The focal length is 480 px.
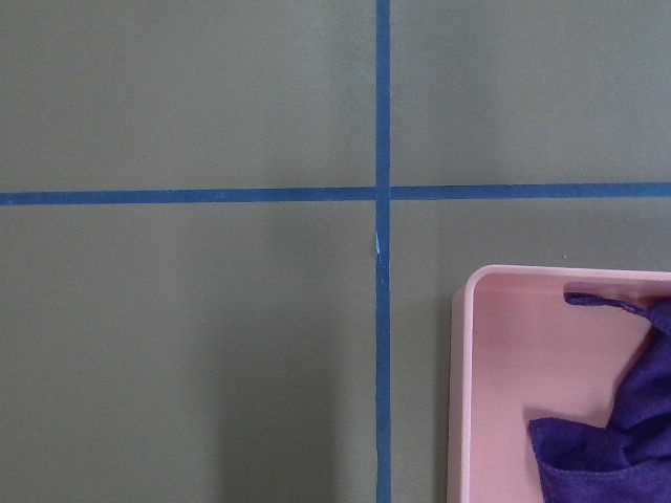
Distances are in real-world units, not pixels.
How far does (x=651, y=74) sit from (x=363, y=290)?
0.844 feet

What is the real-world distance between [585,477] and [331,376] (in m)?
0.17

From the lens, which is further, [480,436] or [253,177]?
[253,177]

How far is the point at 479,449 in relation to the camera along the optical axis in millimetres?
331

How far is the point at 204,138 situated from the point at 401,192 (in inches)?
6.05

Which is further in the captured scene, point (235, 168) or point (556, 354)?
point (235, 168)

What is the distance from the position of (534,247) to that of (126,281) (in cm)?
29.9

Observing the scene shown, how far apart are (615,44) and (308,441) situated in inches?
14.19

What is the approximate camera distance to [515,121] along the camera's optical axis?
350 millimetres

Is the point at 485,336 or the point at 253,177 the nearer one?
the point at 485,336

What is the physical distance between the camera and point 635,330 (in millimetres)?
328

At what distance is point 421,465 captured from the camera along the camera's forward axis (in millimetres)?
336

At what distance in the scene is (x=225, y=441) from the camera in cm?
34.9

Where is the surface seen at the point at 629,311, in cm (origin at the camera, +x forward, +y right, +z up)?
(32.7, 19.8, -4.2)

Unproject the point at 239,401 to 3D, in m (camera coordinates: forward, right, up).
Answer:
(0.350, -0.070, -0.110)

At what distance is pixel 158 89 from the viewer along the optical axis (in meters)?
0.37

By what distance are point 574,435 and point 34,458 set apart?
0.38 metres

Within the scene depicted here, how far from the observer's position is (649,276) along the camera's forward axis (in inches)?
9.33

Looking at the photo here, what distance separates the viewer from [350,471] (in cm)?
34.0

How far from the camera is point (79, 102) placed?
1.244ft

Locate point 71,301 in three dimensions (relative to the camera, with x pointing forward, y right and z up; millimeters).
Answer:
(367, -201, -39)
